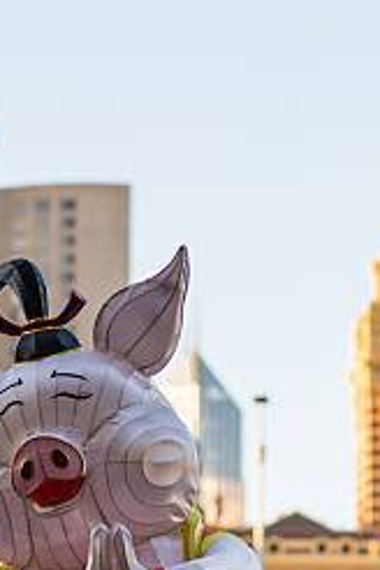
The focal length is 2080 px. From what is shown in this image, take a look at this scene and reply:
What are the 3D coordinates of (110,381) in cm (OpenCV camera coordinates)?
(-40, 48, 1043)

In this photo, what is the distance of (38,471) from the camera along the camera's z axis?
1027cm

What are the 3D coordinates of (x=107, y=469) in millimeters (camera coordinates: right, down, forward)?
(-409, 913, 10317)

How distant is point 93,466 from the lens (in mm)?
10312

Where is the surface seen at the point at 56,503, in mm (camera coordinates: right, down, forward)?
(-661, 1085, 10307)

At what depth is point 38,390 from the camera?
10.4 meters

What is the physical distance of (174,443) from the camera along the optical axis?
411 inches

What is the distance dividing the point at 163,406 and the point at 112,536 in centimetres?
96

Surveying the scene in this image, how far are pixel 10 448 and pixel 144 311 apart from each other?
97 centimetres

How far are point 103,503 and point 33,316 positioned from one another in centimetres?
118

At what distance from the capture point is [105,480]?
10322 mm

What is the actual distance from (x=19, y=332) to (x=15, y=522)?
1129 mm

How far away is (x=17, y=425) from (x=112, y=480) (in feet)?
1.82

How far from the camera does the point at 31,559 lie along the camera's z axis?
10.5 metres

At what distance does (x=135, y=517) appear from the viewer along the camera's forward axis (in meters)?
10.4

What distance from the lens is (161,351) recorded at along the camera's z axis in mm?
10665

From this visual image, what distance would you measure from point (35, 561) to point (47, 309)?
53.2 inches

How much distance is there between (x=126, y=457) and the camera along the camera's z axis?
10318 millimetres
